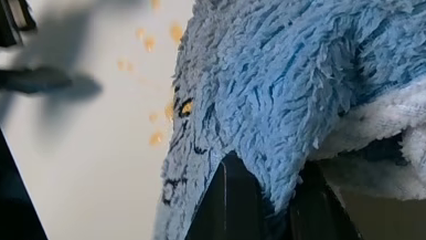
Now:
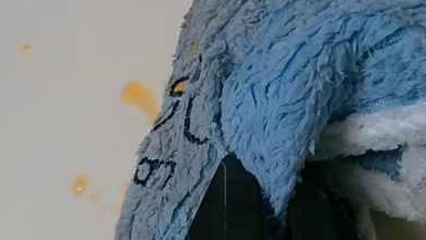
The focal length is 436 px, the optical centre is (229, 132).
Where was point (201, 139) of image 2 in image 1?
moved
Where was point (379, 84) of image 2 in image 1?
moved
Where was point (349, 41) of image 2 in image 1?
moved
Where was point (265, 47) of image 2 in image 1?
moved
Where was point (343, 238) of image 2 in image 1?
on the gripper
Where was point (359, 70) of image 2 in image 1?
moved
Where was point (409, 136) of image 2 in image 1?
moved
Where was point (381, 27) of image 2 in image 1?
moved
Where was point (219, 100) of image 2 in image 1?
moved
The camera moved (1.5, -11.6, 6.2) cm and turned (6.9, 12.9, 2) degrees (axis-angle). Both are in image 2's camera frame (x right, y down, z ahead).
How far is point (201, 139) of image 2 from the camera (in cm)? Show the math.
In image 1: it moved, so can't triangulate
Estimated depth: about 11.4 cm
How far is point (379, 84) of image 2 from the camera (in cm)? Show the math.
In image 1: it moved, so can't triangulate
Estimated depth: about 9.6 cm
